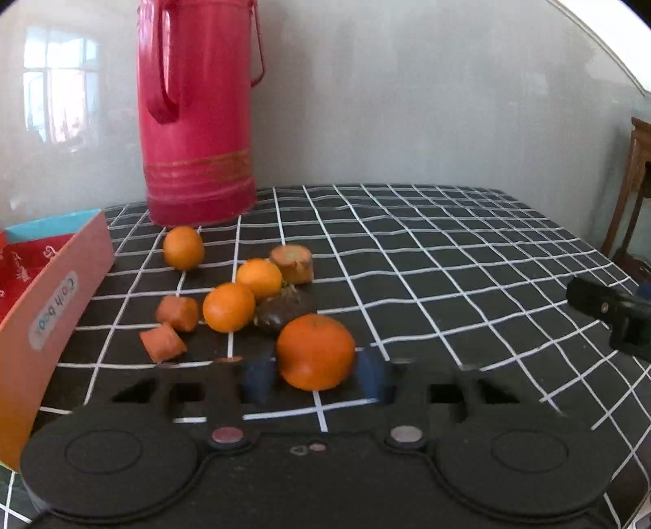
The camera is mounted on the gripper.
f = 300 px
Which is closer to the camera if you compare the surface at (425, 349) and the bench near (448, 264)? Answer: The surface at (425, 349)
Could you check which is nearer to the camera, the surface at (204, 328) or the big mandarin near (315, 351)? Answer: The big mandarin near (315, 351)
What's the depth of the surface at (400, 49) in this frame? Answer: ~0.382 m
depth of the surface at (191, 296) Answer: ~0.221 m
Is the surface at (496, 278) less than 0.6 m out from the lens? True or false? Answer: True
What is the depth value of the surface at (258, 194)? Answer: ~0.418 m
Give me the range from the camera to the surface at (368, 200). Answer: ~0.406 m
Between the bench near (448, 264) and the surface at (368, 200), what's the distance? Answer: ~0.172 m
